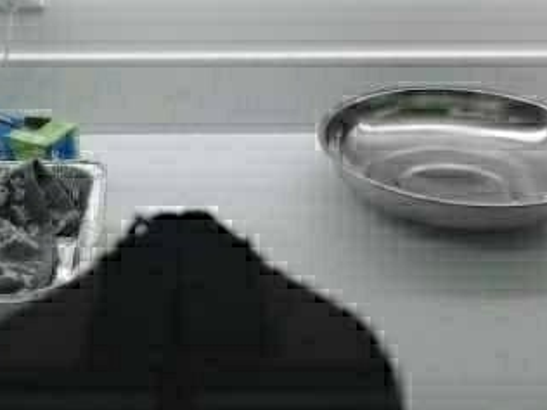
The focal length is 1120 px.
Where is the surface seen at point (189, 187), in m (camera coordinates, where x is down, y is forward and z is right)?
(-0.018, 1.168, -0.087)

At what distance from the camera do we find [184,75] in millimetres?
1250

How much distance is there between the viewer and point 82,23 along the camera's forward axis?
1231mm

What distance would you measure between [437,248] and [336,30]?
0.313 metres

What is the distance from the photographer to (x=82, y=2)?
4.002ft

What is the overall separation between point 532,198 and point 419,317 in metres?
0.249

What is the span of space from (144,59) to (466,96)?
0.360 metres

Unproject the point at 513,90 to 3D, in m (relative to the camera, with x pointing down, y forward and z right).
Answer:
(-0.131, 1.290, 0.274)

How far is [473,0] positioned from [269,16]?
0.228 meters

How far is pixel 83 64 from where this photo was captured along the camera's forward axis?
1.236 meters

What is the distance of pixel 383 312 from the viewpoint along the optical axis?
96.4 cm

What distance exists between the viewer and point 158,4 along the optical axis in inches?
48.31

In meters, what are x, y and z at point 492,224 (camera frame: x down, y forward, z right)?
(0.018, 1.054, 0.204)

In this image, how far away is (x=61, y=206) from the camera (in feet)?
3.543

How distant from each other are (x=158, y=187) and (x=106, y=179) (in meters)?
0.059

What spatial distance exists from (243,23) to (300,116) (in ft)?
0.416

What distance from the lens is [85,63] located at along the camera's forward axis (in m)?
1.235

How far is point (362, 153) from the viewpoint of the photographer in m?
1.212
